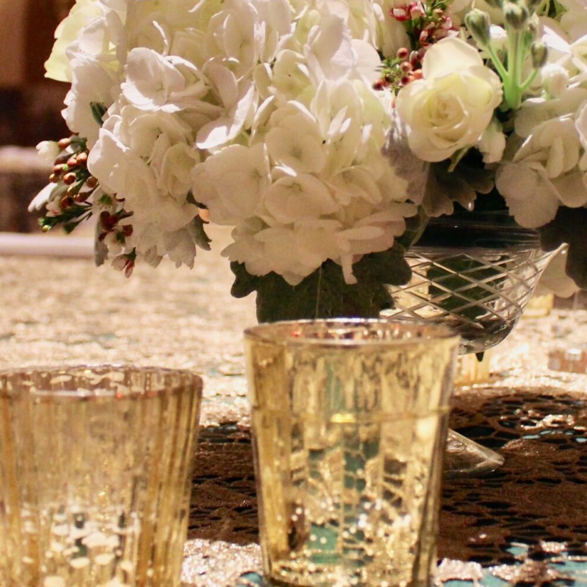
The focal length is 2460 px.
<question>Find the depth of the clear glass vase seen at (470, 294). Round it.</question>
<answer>It's 112 centimeters away.</answer>
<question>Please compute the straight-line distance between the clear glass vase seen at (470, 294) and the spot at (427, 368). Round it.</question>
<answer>My estimate is 21 centimeters.</answer>
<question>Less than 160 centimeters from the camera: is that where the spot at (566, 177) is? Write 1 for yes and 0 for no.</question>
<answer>1</answer>
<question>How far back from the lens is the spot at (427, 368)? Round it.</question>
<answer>It's roughly 91 centimeters from the lens.</answer>
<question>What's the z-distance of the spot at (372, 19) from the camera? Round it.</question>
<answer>Depth: 105 centimeters.</answer>
